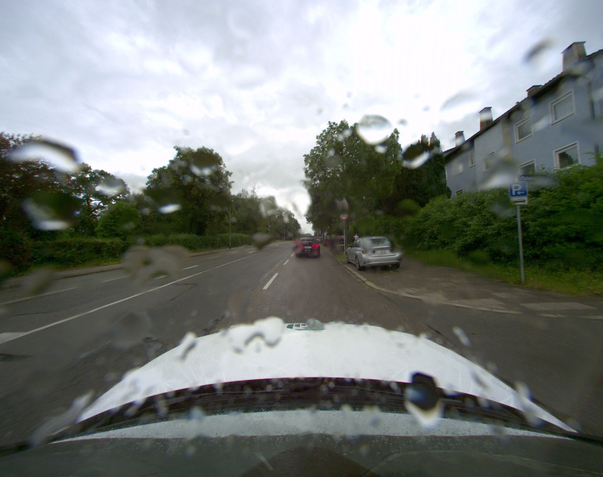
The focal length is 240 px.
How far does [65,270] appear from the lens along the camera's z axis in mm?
13124

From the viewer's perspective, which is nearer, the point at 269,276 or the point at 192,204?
the point at 269,276

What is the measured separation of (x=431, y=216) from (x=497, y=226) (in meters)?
4.74

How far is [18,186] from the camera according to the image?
37.5 ft

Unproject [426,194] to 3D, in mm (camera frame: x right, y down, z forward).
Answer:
(9388, -3273, 17574)

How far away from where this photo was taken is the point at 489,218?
8576 millimetres

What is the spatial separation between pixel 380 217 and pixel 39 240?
24140mm

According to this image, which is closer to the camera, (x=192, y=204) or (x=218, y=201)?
(x=192, y=204)

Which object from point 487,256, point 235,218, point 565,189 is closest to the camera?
point 565,189

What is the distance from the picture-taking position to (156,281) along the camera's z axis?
335 inches

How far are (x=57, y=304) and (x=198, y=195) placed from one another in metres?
25.3

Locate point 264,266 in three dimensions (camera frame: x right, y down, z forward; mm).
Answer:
(-1886, 1427, 12182)

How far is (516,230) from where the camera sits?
299 inches

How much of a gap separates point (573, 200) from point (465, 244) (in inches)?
151

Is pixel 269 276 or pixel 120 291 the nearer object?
pixel 120 291

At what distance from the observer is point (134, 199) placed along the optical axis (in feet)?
155

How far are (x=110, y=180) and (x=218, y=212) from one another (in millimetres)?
28350

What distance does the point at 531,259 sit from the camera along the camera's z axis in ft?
24.0

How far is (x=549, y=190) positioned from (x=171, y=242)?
26433 mm

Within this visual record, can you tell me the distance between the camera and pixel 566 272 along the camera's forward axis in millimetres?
6218

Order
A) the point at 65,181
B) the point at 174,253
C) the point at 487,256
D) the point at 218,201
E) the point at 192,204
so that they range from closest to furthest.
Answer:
the point at 487,256 < the point at 65,181 < the point at 174,253 < the point at 192,204 < the point at 218,201

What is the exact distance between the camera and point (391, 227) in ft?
63.3

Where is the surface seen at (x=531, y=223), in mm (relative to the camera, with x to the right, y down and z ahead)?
(6429, -426, 6560)
